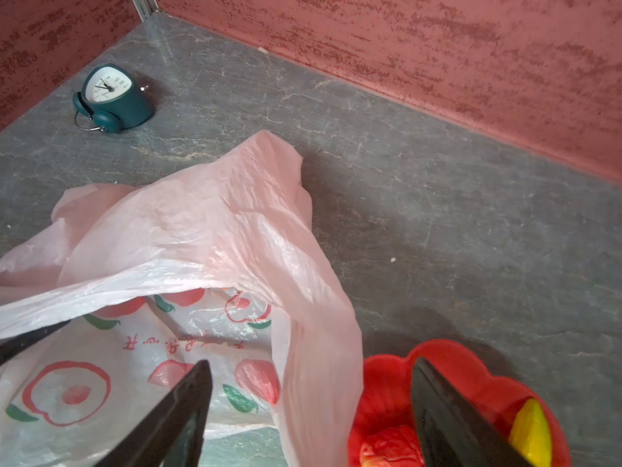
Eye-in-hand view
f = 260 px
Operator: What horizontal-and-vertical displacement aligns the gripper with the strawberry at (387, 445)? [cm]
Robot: right by 7.6, then down by 19.3
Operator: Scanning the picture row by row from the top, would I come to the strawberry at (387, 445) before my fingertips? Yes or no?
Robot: no
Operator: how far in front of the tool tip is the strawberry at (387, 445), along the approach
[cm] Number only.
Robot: 7.1
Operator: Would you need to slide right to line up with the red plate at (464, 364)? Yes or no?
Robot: yes
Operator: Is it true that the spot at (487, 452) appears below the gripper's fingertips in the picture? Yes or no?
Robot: yes
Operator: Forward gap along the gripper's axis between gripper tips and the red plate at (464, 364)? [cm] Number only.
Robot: 12.0
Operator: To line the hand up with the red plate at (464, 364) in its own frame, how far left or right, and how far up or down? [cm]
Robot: right by 16.5, then down by 15.4
